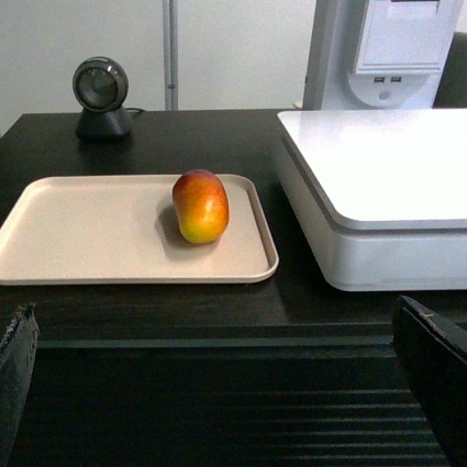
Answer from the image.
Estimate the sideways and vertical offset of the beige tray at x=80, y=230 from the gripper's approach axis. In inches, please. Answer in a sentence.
The in-plane displacement from the gripper axis to the beige tray at x=80, y=230 amounts to 4.5in to the left and 8.2in down.

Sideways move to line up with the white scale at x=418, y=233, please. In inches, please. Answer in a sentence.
The side offset from the fingertips to the white scale at x=418, y=233 works out to 7.8in to the right.

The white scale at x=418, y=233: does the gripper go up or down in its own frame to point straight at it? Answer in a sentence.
In the tool frame, pointing straight at the white scale at x=418, y=233 requires the gripper to move down.

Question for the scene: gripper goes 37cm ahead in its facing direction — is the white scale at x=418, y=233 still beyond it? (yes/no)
No

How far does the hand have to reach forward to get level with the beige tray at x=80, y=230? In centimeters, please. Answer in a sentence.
Along where the gripper points, the separation between its tips and the beige tray at x=80, y=230 is 35.9cm.

